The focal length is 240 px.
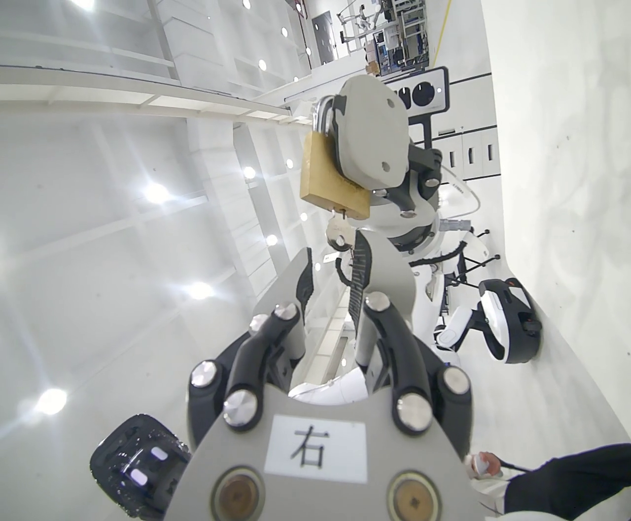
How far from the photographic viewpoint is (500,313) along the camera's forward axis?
1849 mm

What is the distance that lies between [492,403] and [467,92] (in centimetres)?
384.8

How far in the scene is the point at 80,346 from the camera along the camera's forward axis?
2.474 metres

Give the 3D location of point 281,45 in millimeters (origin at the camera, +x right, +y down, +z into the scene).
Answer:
(-989, -4524, 5113)

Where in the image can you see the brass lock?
[332, 173]

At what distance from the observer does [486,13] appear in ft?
1.160

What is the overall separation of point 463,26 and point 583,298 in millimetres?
3880

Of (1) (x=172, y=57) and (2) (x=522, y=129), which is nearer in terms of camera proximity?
(2) (x=522, y=129)

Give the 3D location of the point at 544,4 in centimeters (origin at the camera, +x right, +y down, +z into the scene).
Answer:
(22.1, -24.3, 20.5)

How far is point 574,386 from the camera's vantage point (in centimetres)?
130.7

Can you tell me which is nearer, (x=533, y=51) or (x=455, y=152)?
(x=533, y=51)

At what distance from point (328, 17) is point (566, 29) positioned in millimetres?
7404

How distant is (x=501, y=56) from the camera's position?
0.345 meters

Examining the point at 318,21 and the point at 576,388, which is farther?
the point at 318,21

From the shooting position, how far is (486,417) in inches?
134.21

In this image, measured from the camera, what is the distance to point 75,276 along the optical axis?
8.093ft

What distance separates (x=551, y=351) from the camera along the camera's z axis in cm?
156.7

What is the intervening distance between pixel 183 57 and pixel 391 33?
4159mm
